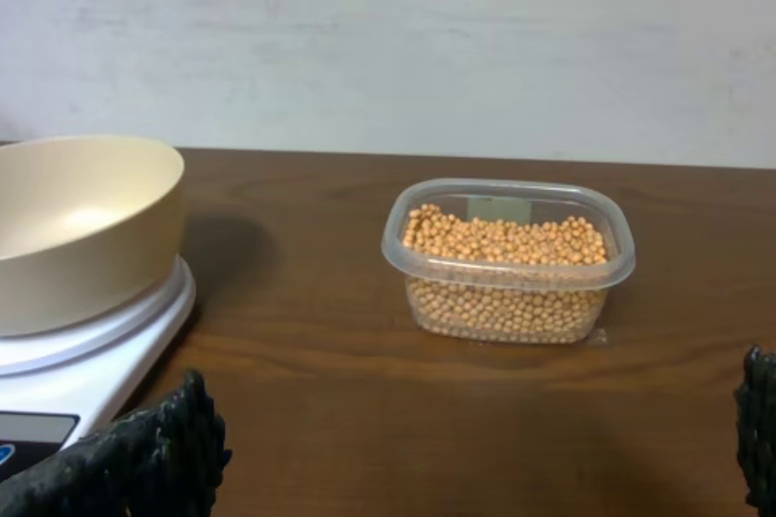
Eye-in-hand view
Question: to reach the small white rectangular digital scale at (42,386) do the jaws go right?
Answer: nope

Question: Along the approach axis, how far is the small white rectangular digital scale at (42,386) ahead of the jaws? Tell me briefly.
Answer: Still 5.8 inches.

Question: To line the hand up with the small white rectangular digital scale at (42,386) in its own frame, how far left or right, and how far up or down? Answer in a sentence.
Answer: Move the gripper 9.0 inches to the left and 4.8 inches down.

